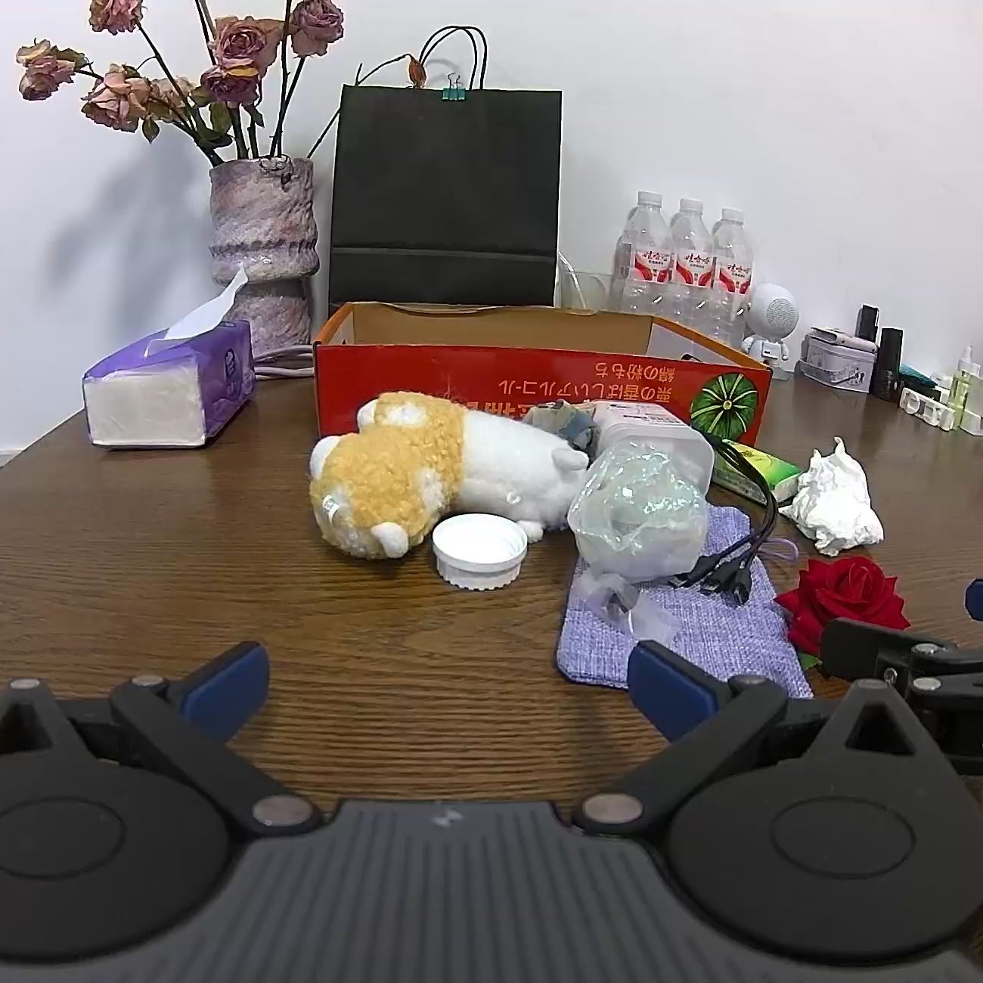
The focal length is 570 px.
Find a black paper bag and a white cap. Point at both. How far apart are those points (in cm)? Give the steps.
Black paper bag: pixel (448, 190), depth ≈ 56.5 cm
White cap: pixel (479, 549), depth ≈ 24.2 cm
Offset in the image plane ≈ 37.6 cm
Depth offset = 56.5 - 24.2 = 32.3 cm
Total distance = sqrt(offset in the image plane^2 + depth offset^2) = sqrt(37.6^2 + 32.3^2) = 49.6 cm
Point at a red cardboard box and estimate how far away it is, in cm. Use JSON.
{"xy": [531, 379], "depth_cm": 36.8}
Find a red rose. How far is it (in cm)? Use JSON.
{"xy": [845, 598], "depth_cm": 19.0}
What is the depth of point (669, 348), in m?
0.542
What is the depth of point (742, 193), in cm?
65.1
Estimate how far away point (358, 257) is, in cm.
59.0
